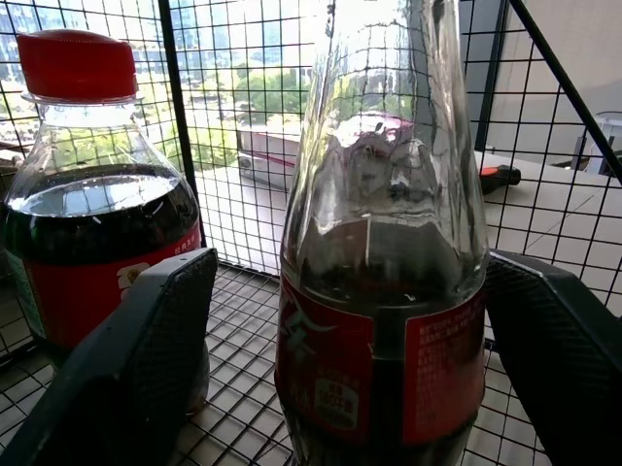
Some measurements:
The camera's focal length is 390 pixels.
Which object, point <253, 418> or point <322, 332>, has more distance to the camera? Reply in plain English. Answer: Between point <253, 418> and point <322, 332>, the one lying at greater depth is point <253, 418>.
Which object, point <96, 184> or point <191, 366>, has more distance to the camera? Reply in plain English. Answer: Between point <96, 184> and point <191, 366>, the one lying at greater depth is point <96, 184>.
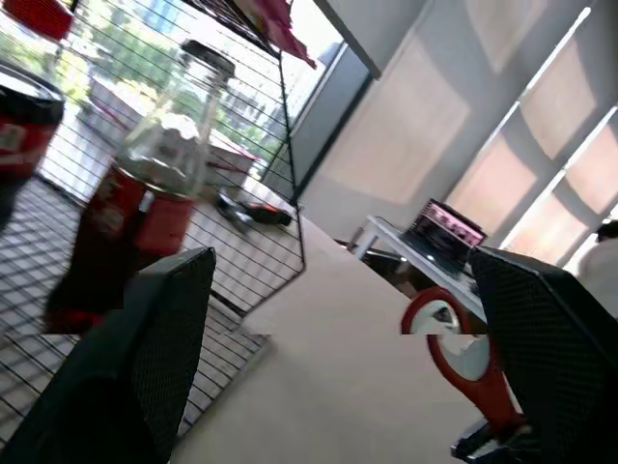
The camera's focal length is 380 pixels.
Which object, point <230, 159> or point <209, 263>, has more distance to the camera? Reply in plain English. Answer: Between point <230, 159> and point <209, 263>, the one lying at greater depth is point <230, 159>.
Which object, point <97, 242> or point <338, 409>, has more distance to the camera? Reply in plain English. Answer: Between point <97, 242> and point <338, 409>, the one lying at greater depth is point <338, 409>.
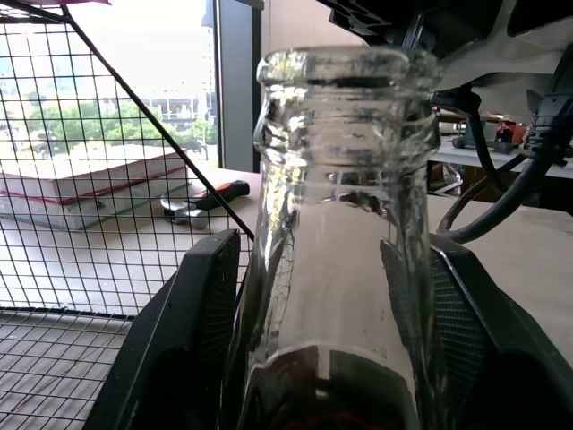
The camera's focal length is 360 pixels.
Which object, point <205, 315> or point <204, 226>, has more distance to the camera? Reply in plain English. Answer: Between point <205, 315> and point <204, 226>, the one lying at greater depth is point <204, 226>.
Which object, point <45, 312> or point <81, 377>, has more distance to the camera? Reply in plain English. Answer: Between point <45, 312> and point <81, 377>, the one lying at greater depth is point <45, 312>.
